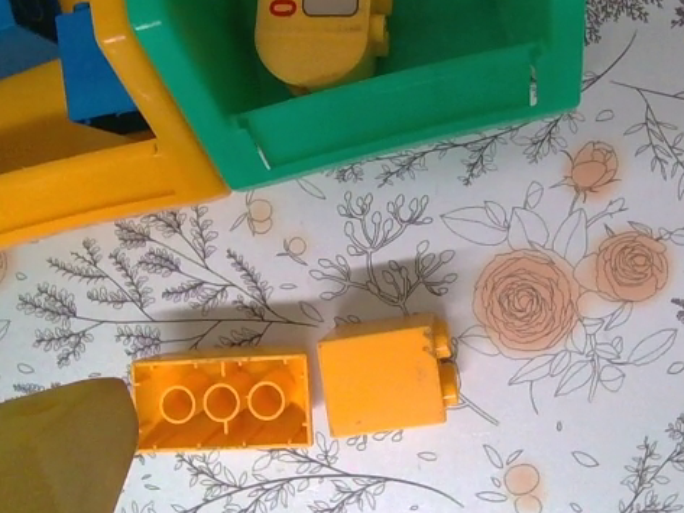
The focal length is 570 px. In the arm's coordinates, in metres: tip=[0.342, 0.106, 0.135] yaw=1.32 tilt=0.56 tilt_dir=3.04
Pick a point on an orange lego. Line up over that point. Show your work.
Orange lego: at (386, 370)
Going straight down, the gripper lands at: (440, 328)
Offset right in the picture ≈ -0.017 m
Offset up in the picture ≈ -0.013 m
Picture right, in the arm's axes = (cos(yaw), sin(yaw)) = (cos(1.32), sin(1.32)) = (0.248, 0.969)
Picture up, in the arm's axes = (-sin(yaw), cos(yaw)) = (-0.969, 0.248)
Move = offset right · picture right + offset up · picture up = -0.017 · (0.248, 0.969) + (-0.013) · (-0.969, 0.248) = (0.008, -0.020) m
Target = tip + move = (0.342, 0.106) + (0.008, -0.020) = (0.350, 0.086) m
Length of the move = √(0.008² + (-0.020)²) = 0.022 m
Lined up to begin with (within 0.02 m)? 0.022 ≥ 0.02, so no
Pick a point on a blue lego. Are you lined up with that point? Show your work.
Blue lego: at (2, 7)
Going straight down, the gripper lands at: (440, 328)
Offset right in the picture ≈ -0.151 m
Offset up in the picture ≈ 0.114 m
Picture right, in the arm's axes = (cos(yaw), sin(yaw)) = (cos(1.32), sin(1.32)) = (0.248, 0.969)
Picture up, in the arm's axes = (-sin(yaw), cos(yaw)) = (-0.969, 0.248)
Move = offset right · picture right + offset up · picture up = -0.151 · (0.248, 0.969) + 0.114 · (-0.969, 0.248) = (-0.148, -0.118) m
Target = tip + move = (0.342, 0.106) + (-0.148, -0.118) = (0.194, -0.012) m
Length of the move = √((-0.148)² + (-0.118)²) = 0.189 m
Lined up (within 0.02 m)? 0.189 ≥ 0.02, so no
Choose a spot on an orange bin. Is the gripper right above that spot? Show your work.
Orange bin: at (26, 174)
Going straight down, the gripper lands at: (440, 328)
Offset right in the picture ≈ -0.131 m
Offset up in the picture ≈ 0.053 m
Picture right, in the arm's axes = (cos(yaw), sin(yaw)) = (cos(1.32), sin(1.32)) = (0.248, 0.969)
Picture up, in the arm's axes = (-sin(yaw), cos(yaw)) = (-0.969, 0.248)
Move = offset right · picture right + offset up · picture up = -0.131 · (0.248, 0.969) + 0.053 · (-0.969, 0.248) = (-0.084, -0.114) m
Target = tip + move = (0.342, 0.106) + (-0.084, -0.114) = (0.258, -0.008) m
Length of the move = √((-0.084)² + (-0.114)²) = 0.142 m
Lined up (within 0.02 m)? 0.142 ≥ 0.02, so no
